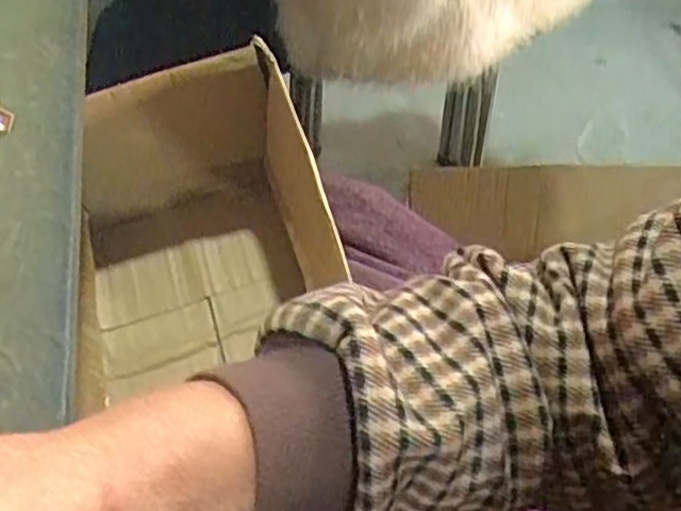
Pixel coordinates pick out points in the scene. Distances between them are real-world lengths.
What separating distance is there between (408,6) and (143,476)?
0.663 m

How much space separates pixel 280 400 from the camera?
23.6 cm

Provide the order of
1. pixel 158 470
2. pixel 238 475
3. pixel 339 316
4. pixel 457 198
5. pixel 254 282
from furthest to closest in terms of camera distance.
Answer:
pixel 457 198 → pixel 254 282 → pixel 339 316 → pixel 238 475 → pixel 158 470

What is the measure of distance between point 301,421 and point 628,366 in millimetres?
120

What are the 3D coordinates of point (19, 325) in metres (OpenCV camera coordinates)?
(-0.143, 0.031, 0.330)

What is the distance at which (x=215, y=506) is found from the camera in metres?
0.218

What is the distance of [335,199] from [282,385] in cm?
41.5

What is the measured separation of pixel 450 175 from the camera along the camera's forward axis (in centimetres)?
100.4

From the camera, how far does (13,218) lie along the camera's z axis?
37.0 cm

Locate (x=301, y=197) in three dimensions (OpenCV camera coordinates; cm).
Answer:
(-2.6, -3.8, 48.9)

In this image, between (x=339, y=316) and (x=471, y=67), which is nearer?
(x=339, y=316)

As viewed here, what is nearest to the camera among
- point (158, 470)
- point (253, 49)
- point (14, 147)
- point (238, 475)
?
point (158, 470)

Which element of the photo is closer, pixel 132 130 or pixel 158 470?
pixel 158 470

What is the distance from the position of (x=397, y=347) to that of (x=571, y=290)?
0.082 metres

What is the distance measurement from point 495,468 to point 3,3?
1.480ft

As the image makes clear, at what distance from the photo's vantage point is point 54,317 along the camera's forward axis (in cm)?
33.4

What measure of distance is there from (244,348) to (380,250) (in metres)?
0.147

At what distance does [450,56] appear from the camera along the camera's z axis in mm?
841

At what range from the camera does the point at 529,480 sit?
28.5 cm

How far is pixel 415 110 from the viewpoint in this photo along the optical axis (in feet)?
4.680

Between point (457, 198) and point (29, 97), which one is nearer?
point (29, 97)

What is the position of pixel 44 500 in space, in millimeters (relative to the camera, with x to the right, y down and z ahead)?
(-69, 57, 173)

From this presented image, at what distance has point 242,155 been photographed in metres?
0.586
